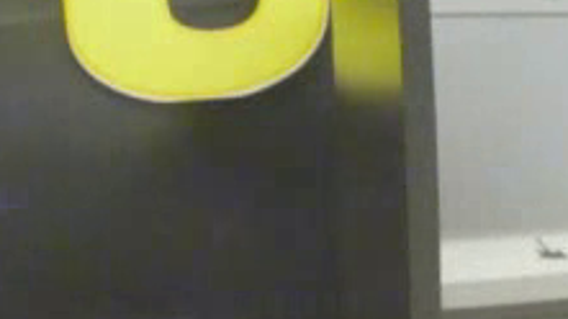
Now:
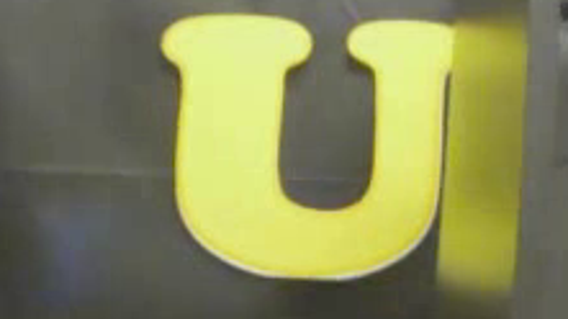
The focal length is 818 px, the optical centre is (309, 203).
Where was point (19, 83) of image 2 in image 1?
out of view
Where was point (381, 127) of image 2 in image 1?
out of view
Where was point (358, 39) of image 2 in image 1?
out of view
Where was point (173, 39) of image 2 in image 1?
out of view
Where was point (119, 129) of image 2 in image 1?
out of view
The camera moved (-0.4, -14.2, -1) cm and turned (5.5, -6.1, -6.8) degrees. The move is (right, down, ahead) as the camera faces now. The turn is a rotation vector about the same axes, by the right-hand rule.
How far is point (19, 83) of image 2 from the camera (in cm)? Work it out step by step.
In image 1: out of view, so can't triangulate
Estimated depth ≈ 96.5 cm
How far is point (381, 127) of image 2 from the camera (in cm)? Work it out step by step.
In image 1: out of view, so can't triangulate
Estimated depth ≈ 93.2 cm
